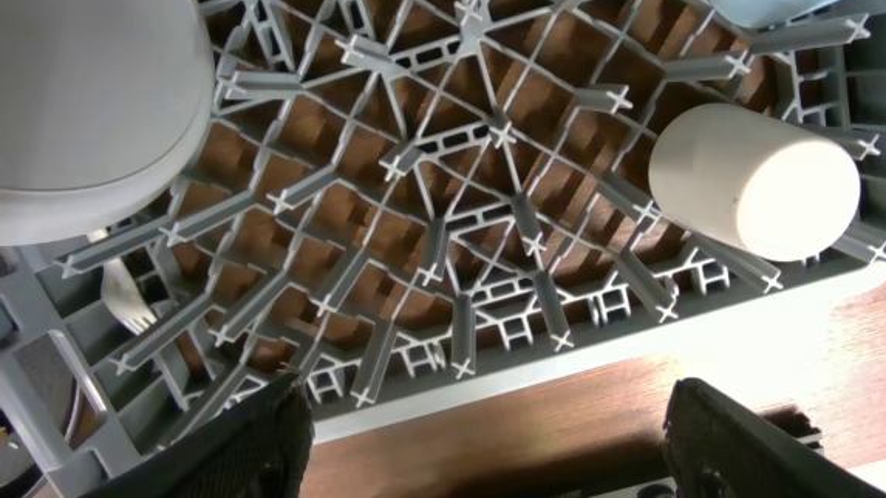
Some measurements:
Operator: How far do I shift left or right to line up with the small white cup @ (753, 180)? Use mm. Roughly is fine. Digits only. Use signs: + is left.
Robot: -113
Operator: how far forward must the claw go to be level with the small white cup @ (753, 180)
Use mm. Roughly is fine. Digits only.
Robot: 133
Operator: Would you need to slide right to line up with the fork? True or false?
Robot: False.
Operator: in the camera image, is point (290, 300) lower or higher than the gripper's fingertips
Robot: Higher.
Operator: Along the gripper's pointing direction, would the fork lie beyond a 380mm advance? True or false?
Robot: False.
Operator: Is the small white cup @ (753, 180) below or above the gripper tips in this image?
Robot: Above.
